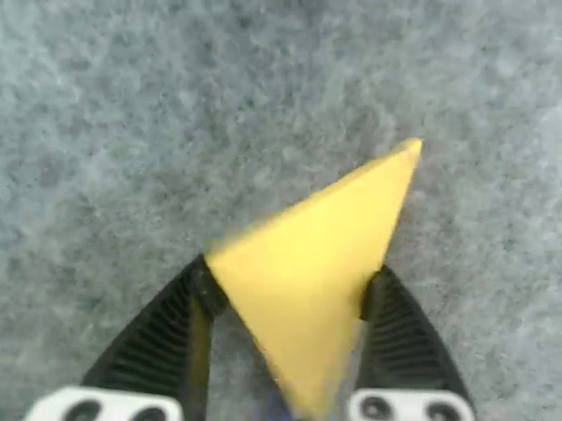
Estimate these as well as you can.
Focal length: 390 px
Say the depth of the spot at pixel [253, 41]. Give it in cm. Digits only. Answer: 10.0
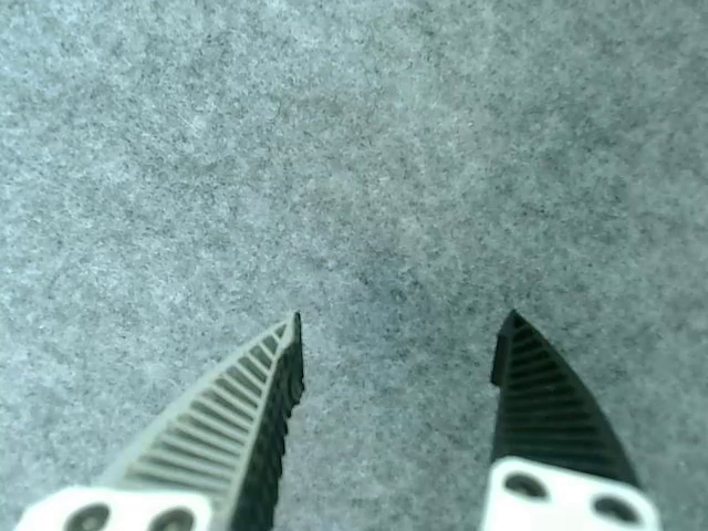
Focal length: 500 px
Say the depth of the spot at pixel [616, 281]. Give it in cm. Digits only. Answer: 17.1
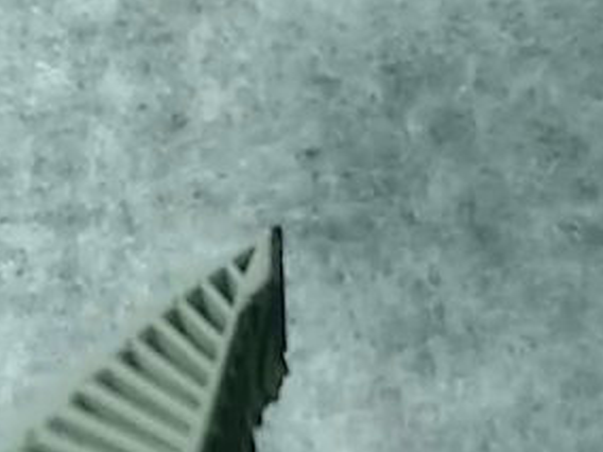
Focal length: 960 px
Say the depth of the spot at pixel [427, 270]. Give it in cm. Digits only. Answer: 14.0
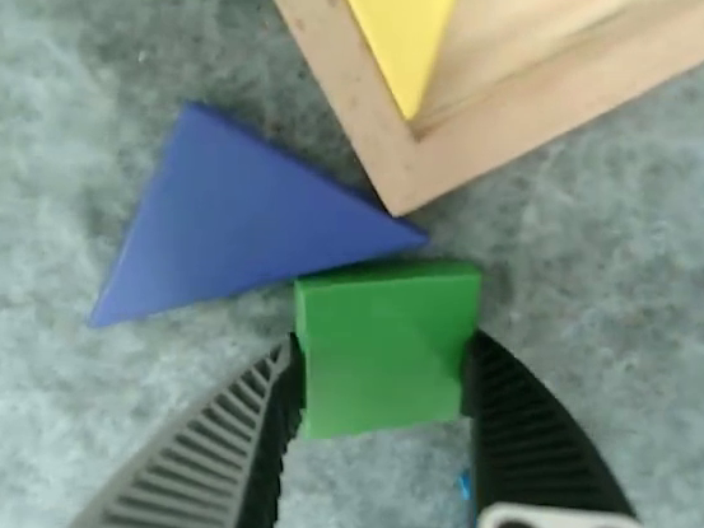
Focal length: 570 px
Say the depth of the spot at pixel [217, 129]. Give it in cm. Digits only. Answer: 9.8
